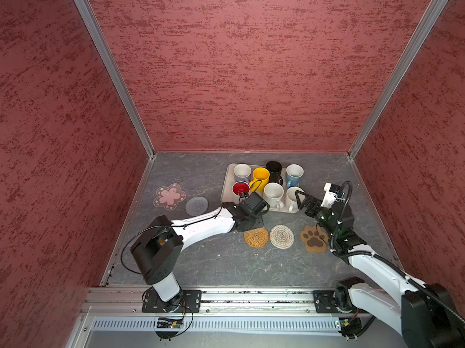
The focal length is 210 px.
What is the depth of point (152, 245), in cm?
48.3
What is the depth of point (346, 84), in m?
0.940
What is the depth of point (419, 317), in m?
0.407
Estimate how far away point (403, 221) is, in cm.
87.8
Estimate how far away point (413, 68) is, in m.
0.832
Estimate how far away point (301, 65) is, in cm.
87.1
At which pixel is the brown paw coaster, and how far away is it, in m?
(314, 239), 0.905 m
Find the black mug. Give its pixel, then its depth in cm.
(274, 167), 103.8 cm
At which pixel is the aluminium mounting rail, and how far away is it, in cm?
(98, 302), 77.8 cm
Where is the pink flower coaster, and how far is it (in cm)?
(168, 197), 104.9 cm
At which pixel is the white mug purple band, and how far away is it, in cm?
(242, 172), 109.6 cm
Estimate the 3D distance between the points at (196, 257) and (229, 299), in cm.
20.3
